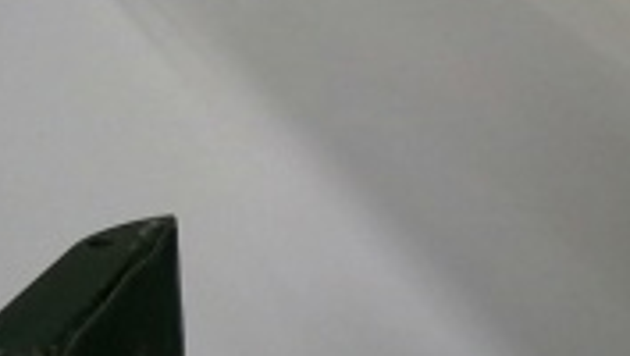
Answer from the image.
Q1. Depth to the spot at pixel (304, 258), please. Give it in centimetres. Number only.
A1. 18.9

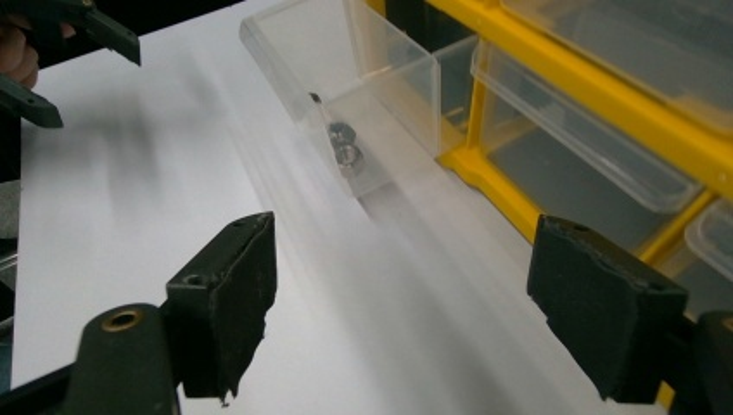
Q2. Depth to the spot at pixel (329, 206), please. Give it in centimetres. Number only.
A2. 27.7

